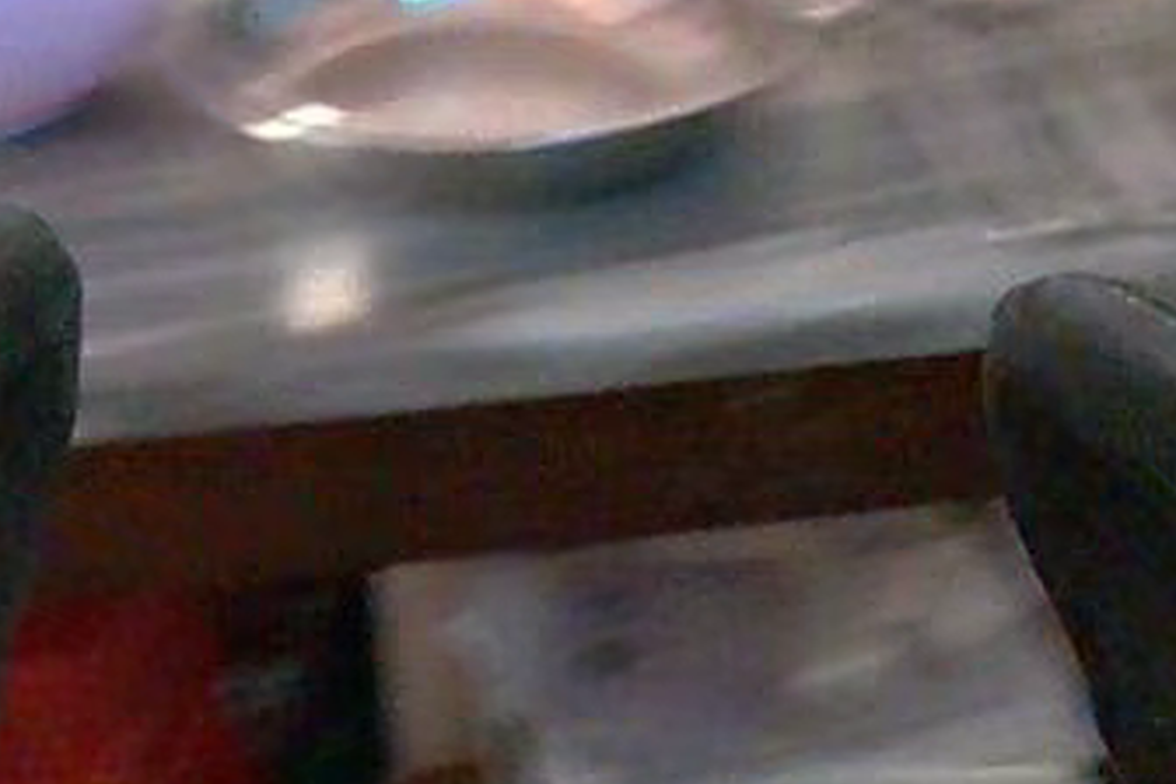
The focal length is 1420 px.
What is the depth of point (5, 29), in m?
0.336
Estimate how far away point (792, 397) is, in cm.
30.6
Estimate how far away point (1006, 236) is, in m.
0.316
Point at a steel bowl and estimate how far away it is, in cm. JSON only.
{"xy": [463, 47], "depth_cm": 40.1}
